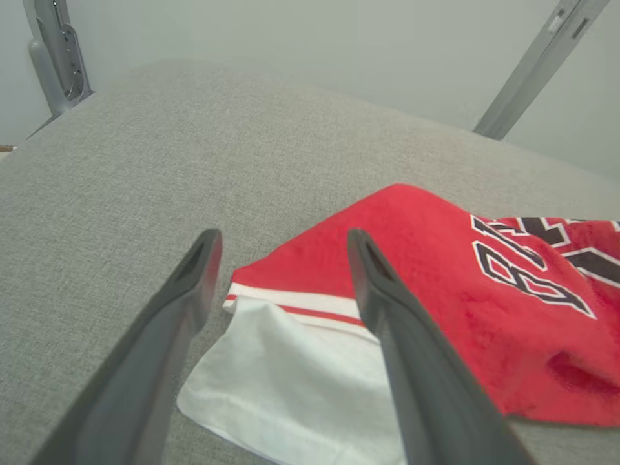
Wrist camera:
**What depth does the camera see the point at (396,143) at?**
Estimated at 14.0 inches.

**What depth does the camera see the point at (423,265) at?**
Estimated at 7.3 inches.

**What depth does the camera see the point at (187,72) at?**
Estimated at 14.9 inches.

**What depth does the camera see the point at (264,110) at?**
Estimated at 13.4 inches.

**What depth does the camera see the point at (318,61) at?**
Estimated at 26.5 inches.

